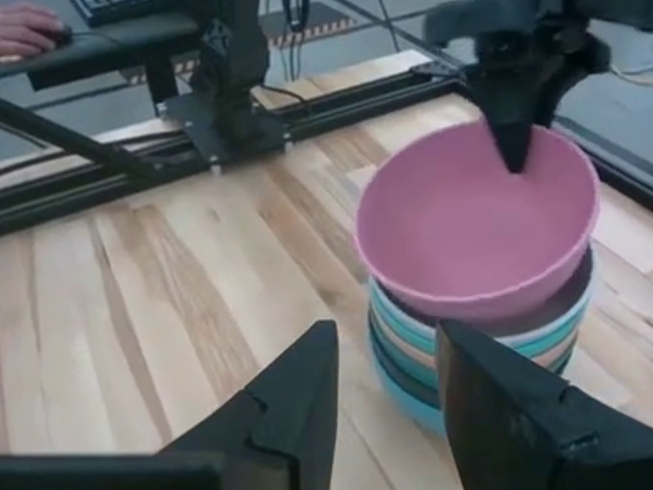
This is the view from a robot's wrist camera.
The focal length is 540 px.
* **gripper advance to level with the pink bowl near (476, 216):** 0.30 meters
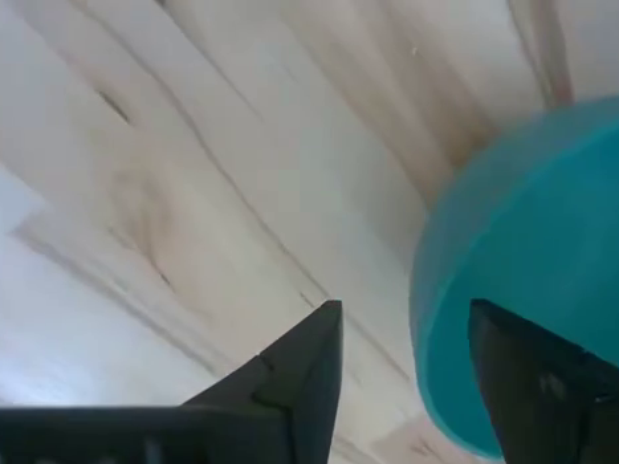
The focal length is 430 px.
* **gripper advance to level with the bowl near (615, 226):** 0.09 meters
